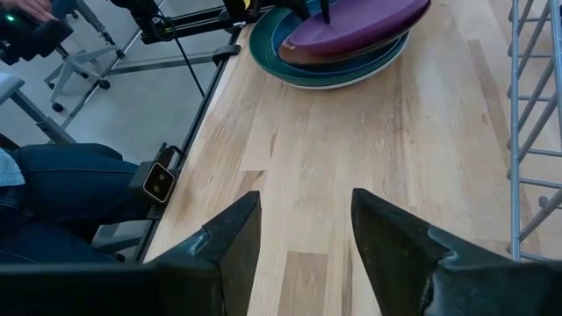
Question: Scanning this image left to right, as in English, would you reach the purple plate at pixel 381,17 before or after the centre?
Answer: After.

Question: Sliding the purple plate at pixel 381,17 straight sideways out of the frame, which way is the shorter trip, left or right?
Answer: Right.

